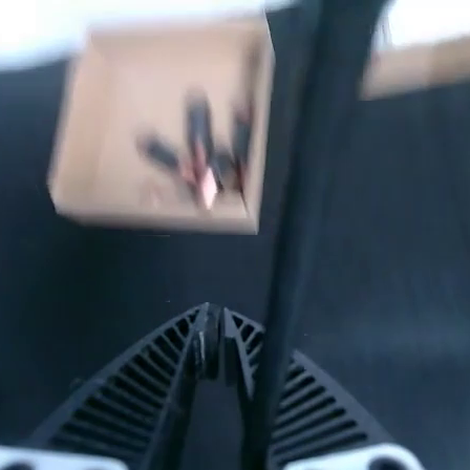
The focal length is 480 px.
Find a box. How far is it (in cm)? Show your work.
Position in the image: (154, 219)
Opposite edges: (153, 228), (169, 22)
Apparent size = √((169 − 153)² + (228 − 22)²) = 207 px
Physical size ≈ 17.2 cm
Distance from the camera = focal length × physical size / apparent size = 480 × 17.2 / 207 = 39.9 cm
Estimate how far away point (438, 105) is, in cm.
36.5
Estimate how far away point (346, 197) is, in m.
0.364
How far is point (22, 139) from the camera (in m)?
0.449
